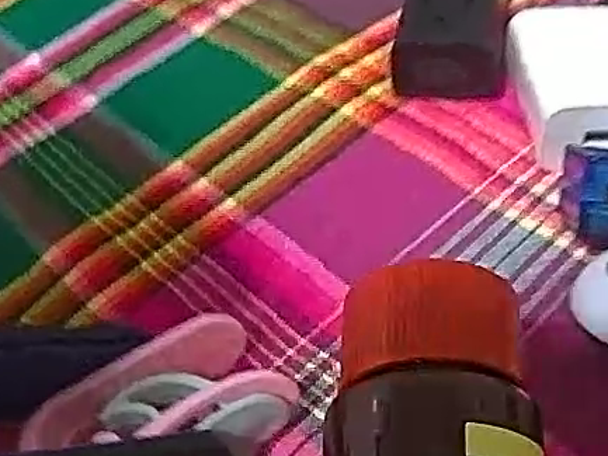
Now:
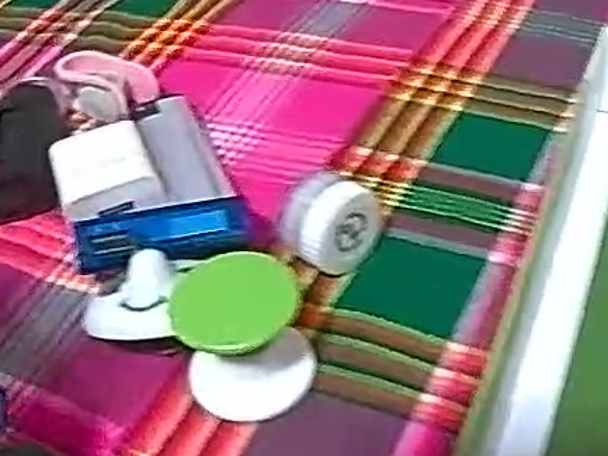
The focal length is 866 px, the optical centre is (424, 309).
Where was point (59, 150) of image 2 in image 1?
[527, 26]
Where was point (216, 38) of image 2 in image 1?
out of view
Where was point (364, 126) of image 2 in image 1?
out of view
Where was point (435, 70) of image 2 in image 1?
out of view
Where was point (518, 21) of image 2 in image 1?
out of view
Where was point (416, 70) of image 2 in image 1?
out of view
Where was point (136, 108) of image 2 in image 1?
out of view
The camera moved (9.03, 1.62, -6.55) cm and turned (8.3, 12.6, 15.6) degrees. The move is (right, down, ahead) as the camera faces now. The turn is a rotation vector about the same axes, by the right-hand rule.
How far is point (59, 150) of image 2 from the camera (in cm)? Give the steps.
Same point in image 1: (527, 26)
Lens distortion: too large to triangulate
Depth ≈ 27.6 cm
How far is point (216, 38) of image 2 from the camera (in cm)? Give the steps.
Same point in image 1: out of view, so can't triangulate
Depth ≈ 36.2 cm
